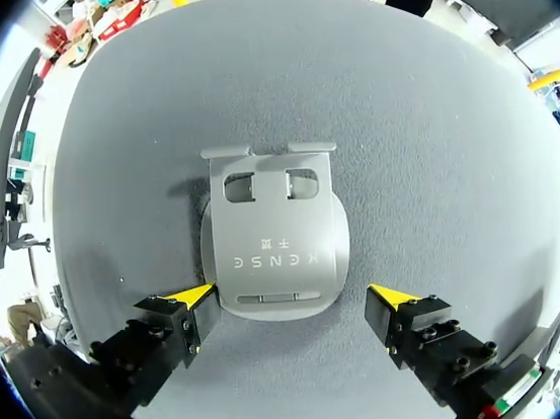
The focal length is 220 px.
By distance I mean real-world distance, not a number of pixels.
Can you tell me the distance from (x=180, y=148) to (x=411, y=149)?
0.147 m

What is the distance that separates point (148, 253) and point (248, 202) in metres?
0.078

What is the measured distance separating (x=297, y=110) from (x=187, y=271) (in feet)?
0.379

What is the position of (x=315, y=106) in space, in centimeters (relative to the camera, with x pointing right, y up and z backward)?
(2.1, 6.2, -11.8)

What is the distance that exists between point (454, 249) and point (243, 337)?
0.160 metres

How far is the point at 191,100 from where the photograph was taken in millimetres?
117

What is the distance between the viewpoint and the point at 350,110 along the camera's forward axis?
11.8 centimetres

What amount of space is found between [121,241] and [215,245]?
7.9 centimetres

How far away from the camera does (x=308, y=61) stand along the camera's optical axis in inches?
4.65

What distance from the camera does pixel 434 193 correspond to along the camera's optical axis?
0.118m

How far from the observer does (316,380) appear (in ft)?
0.378

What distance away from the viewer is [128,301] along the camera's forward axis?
115 mm

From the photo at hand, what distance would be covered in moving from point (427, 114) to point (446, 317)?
137 millimetres

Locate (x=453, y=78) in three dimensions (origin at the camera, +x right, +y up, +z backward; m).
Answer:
(0.157, 0.123, -0.120)

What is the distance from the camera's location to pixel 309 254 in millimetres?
98

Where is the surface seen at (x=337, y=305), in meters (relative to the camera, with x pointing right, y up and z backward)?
(0.034, -0.058, -0.116)

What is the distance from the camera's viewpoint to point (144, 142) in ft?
0.382

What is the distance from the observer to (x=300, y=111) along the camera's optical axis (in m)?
0.118
